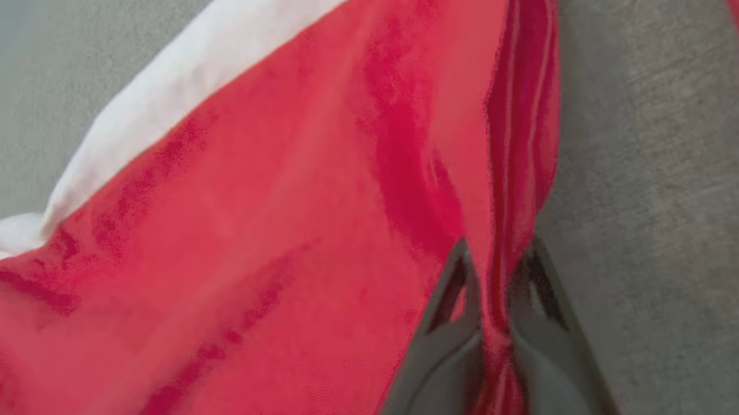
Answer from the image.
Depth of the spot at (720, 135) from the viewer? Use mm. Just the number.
93
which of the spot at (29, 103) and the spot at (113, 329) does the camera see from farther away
spot at (29, 103)
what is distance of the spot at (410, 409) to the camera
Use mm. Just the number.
68
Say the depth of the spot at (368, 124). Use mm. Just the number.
136
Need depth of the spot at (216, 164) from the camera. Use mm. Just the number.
184
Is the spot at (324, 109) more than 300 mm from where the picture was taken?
no
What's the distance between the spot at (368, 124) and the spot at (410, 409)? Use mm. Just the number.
81
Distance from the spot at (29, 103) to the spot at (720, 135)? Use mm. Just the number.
344
